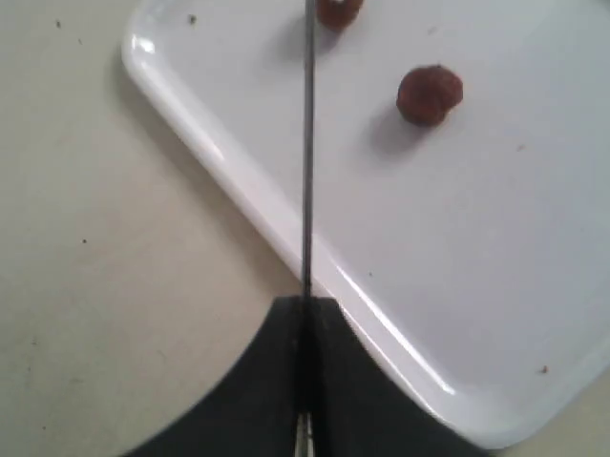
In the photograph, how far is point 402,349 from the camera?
19.2 cm

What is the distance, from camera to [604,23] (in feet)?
0.649

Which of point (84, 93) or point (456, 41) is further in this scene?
point (84, 93)

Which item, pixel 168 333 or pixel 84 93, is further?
pixel 84 93

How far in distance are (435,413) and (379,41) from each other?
0.163 metres

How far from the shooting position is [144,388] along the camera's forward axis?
21.7 centimetres

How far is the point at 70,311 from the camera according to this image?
23.2 centimetres

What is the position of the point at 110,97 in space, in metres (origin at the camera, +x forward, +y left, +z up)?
(0.250, 0.104, 0.070)

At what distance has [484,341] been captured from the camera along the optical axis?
0.619 ft

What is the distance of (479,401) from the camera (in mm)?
185

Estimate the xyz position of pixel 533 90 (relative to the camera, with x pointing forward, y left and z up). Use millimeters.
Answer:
(200, -97, 59)

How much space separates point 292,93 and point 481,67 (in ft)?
0.283

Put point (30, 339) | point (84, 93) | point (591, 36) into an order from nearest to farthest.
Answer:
point (591, 36) < point (30, 339) < point (84, 93)

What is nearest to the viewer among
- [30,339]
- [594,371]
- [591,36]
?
[594,371]

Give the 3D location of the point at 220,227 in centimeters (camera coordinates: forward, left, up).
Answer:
(22.3, 4.0, 0.1)

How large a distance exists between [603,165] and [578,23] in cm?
6.4

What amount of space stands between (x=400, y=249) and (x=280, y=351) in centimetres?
12.2

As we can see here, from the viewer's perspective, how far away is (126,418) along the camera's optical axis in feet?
0.708

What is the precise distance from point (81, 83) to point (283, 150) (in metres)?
0.124

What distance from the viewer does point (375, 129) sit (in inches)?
8.37

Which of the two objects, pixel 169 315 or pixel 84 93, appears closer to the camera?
pixel 169 315

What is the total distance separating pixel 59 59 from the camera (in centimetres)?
26.2

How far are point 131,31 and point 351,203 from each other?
0.148m
